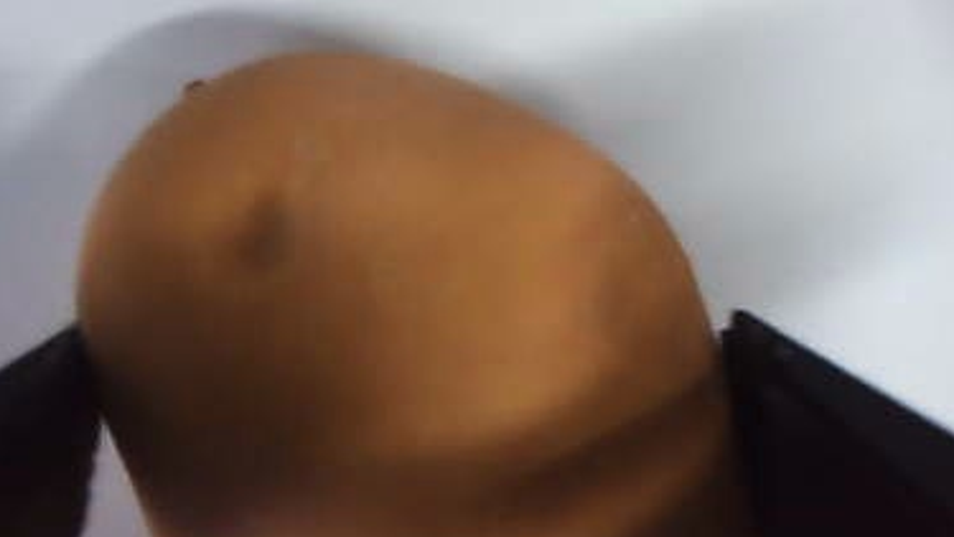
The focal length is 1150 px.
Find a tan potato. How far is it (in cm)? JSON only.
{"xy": [400, 337], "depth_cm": 10.6}
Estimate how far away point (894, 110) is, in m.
0.187
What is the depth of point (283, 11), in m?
0.176
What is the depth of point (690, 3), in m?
0.183
